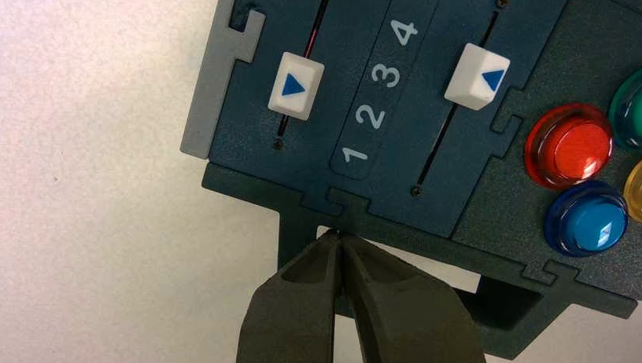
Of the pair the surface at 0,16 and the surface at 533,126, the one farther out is the surface at 0,16.
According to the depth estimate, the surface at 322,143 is 12.4 cm from the camera.
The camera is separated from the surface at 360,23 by 11.4 cm.
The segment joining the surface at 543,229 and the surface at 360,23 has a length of 11.1 cm.
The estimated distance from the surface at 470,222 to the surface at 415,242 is 2.3 cm.
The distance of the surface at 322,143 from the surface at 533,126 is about 8.0 cm.
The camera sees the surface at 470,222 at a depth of 13.8 cm.
